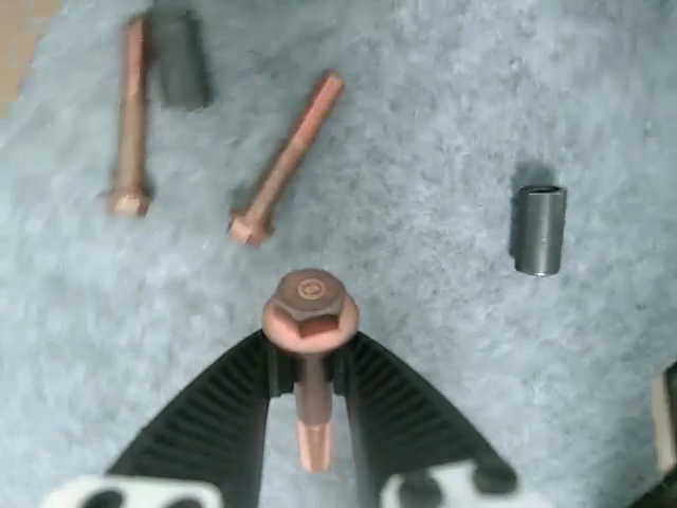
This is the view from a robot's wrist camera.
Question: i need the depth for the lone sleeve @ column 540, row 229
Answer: Roughly 18.8 cm.

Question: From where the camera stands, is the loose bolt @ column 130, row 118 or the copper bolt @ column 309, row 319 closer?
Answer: The copper bolt.

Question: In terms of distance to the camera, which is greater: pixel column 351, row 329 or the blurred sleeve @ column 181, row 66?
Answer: The blurred sleeve @ column 181, row 66.

